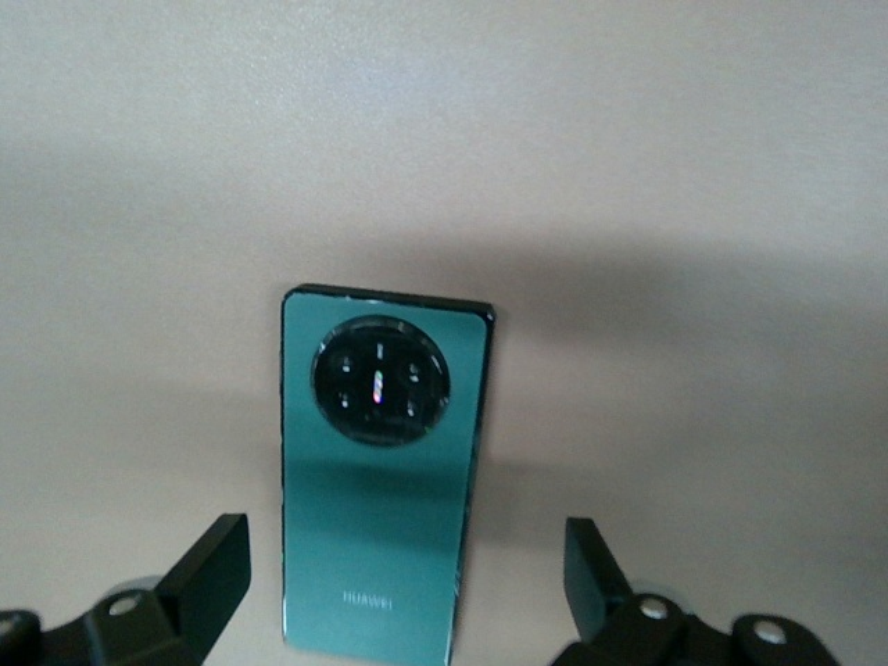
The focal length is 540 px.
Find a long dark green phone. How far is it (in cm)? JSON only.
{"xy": [383, 371], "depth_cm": 17.8}
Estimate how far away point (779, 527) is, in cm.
19.8
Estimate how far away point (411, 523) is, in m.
0.200
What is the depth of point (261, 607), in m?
0.231
